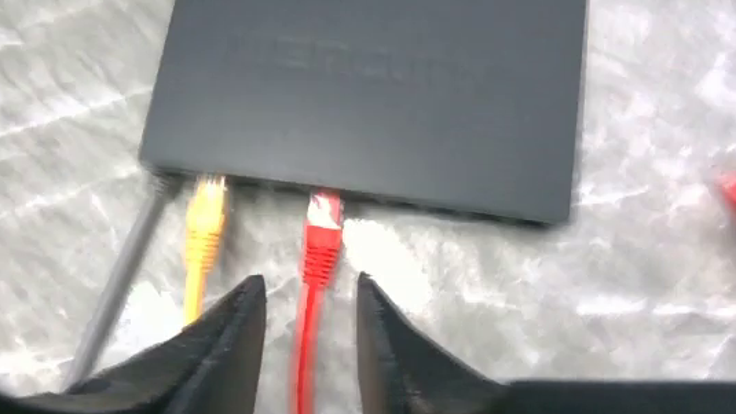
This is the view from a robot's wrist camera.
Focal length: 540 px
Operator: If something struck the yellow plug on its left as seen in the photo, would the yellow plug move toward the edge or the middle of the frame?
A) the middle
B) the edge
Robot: A) the middle
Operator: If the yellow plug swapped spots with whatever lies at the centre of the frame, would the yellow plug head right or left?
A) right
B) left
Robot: A) right
